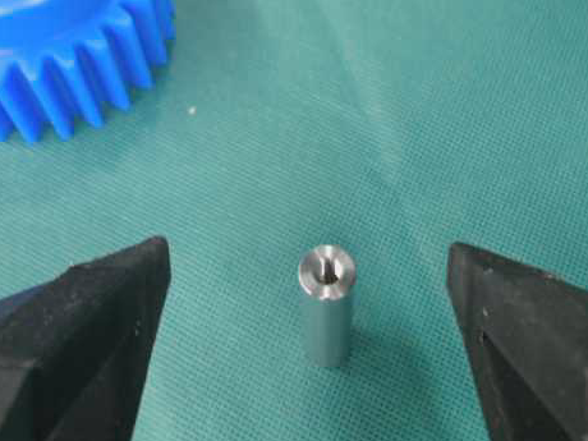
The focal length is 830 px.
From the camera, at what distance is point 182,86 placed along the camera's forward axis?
0.804 feet

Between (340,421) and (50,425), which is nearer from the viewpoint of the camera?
(50,425)

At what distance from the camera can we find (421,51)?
0.813ft

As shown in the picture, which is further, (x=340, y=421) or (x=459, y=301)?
(x=340, y=421)

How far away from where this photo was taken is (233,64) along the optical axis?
0.248 meters

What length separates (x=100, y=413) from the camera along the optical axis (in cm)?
12.5

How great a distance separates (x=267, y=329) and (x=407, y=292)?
0.037 meters

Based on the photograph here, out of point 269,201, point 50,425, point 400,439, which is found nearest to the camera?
point 50,425

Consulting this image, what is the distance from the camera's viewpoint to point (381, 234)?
0.220 m

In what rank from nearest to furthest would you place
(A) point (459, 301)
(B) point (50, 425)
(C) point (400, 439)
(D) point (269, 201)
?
1. (B) point (50, 425)
2. (A) point (459, 301)
3. (C) point (400, 439)
4. (D) point (269, 201)

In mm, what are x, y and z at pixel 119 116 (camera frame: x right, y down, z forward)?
(-50, -30, 241)

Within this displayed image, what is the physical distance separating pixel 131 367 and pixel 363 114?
126mm

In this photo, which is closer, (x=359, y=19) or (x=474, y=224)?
(x=474, y=224)

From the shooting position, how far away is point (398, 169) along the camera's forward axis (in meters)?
0.229

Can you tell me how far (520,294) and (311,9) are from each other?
160mm

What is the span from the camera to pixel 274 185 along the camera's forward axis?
229 millimetres

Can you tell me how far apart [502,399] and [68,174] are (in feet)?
0.476

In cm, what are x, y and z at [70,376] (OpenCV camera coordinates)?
(-2.9, 2.0, 10.7)

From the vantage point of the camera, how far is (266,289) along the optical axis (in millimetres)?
215

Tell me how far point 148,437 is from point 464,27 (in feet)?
0.491

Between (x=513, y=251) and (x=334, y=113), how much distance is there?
6.4 cm

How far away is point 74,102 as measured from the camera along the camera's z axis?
0.233 meters

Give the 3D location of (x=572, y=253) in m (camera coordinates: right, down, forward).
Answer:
(0.073, 0.009, 0.216)
